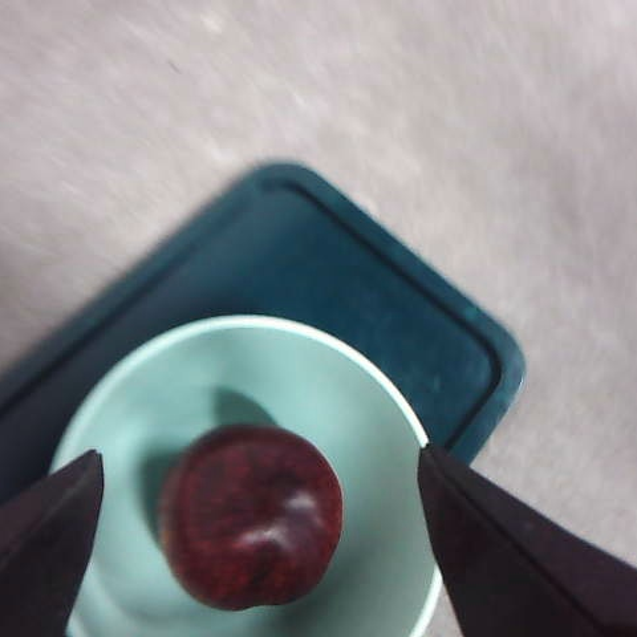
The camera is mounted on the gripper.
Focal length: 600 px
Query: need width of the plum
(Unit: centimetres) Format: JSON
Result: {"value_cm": 5.9}
